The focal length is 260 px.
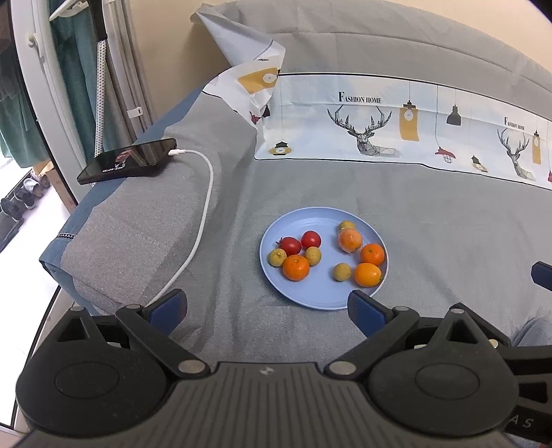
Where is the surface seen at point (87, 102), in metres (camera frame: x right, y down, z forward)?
(-0.608, -0.426, 0.616)

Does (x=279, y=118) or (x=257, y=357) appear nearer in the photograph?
(x=257, y=357)

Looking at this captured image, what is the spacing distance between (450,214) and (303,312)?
1.276 feet

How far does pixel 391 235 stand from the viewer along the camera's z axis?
425mm

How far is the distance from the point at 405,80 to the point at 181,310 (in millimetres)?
776

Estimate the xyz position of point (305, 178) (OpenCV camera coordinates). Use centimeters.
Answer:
(7.9, -11.4, 55.1)

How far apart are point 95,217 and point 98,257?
47mm

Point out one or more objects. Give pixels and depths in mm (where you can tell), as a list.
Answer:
- white charging cable (202, 221)
- folded deer-print sheet (379, 127): 663 mm
- black phone (127, 160): 310 mm
- light blue plate (320, 296): 346 mm

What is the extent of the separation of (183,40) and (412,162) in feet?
2.83

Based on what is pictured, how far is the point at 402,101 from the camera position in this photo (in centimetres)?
60.3

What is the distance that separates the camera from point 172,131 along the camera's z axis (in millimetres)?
362

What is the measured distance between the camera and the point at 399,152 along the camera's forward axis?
0.61 meters

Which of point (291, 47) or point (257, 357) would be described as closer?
point (257, 357)

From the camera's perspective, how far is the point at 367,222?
0.45 m

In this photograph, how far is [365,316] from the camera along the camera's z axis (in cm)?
11.7

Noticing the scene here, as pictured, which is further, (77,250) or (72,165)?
(72,165)

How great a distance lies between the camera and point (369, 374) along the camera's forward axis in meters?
0.06

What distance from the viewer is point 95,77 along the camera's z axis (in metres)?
0.52
